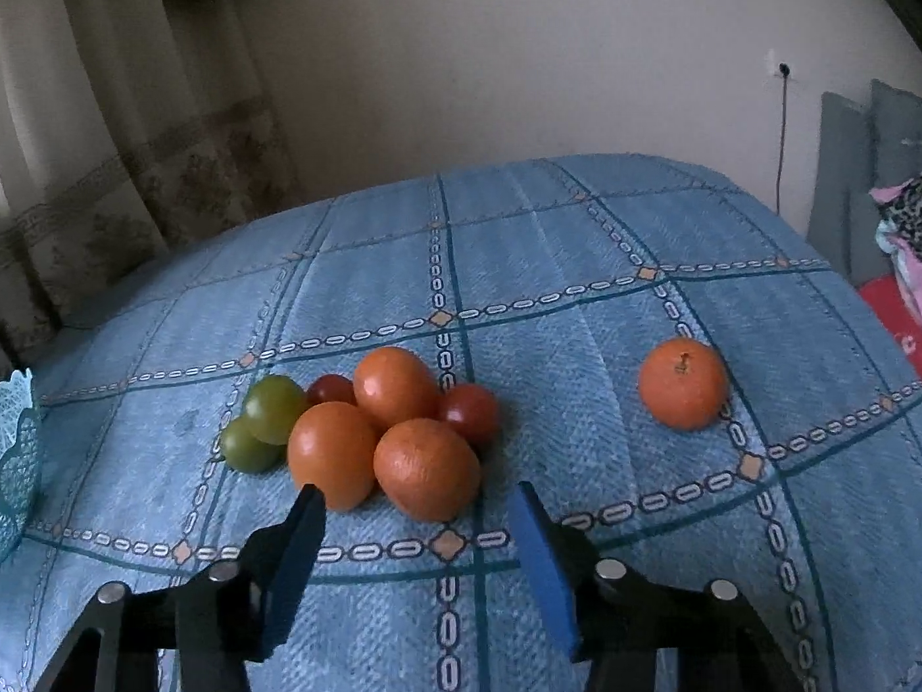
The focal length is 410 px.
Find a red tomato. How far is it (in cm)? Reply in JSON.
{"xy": [466, 406], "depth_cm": 15.8}
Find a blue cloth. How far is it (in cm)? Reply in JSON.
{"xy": [419, 682], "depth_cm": 10.9}
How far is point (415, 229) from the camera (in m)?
0.320
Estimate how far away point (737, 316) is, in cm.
17.0
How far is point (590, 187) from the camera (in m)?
0.305
